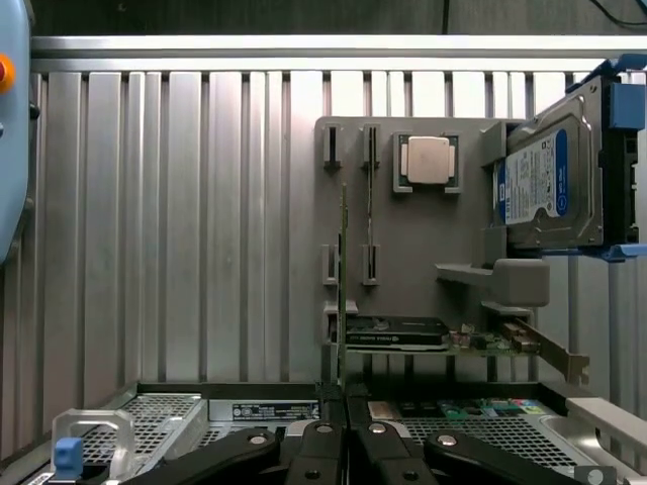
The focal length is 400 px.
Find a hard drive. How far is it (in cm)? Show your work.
Pixel: (564, 177)
Opposite edges: (564, 98), (565, 249)
Span in pixels = √((565 - 564)² + (249 - 98)²) = 151 px
Physical span ≈ 10.1 cm
Depth = focal length × physical span / span in pixels = 400 × 10.1 / 151 = 26.8 cm
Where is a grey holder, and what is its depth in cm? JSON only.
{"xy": [518, 282], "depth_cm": 23.9}
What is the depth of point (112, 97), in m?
0.388
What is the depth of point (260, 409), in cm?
36.3
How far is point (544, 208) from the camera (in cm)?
28.7
